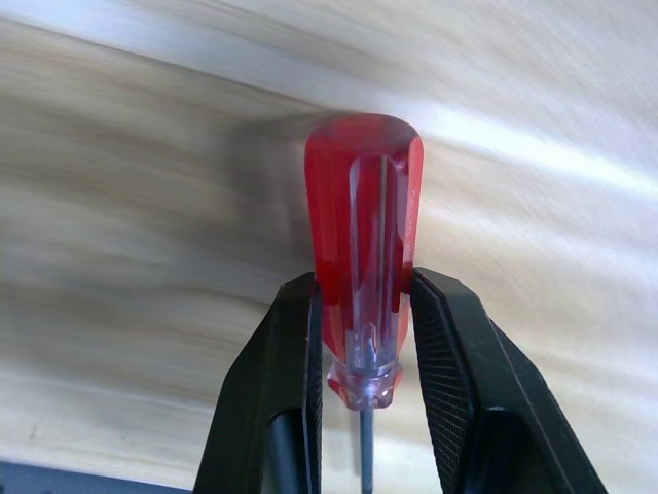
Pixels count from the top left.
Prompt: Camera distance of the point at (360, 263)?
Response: 8.9 cm

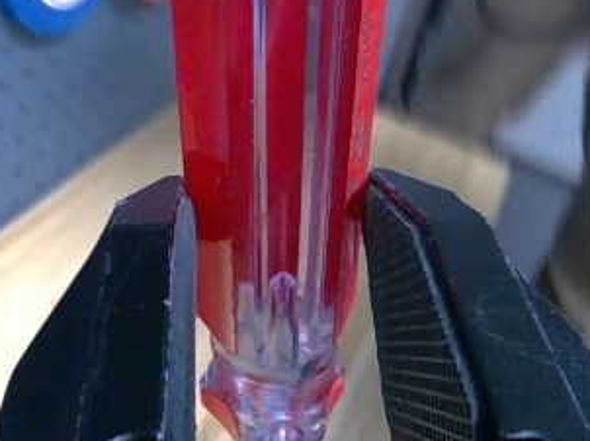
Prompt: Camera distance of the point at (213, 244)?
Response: 10.7 cm

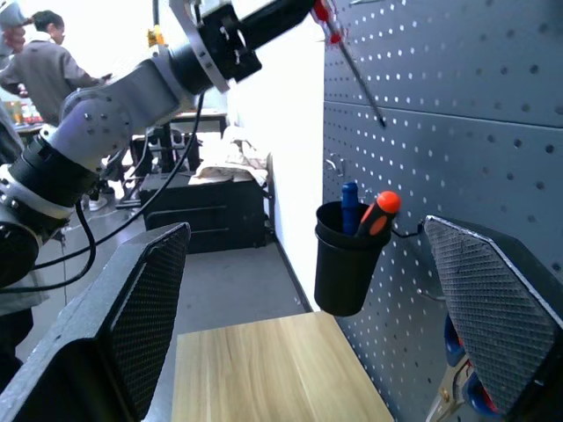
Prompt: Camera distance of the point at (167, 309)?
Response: 8.2 cm

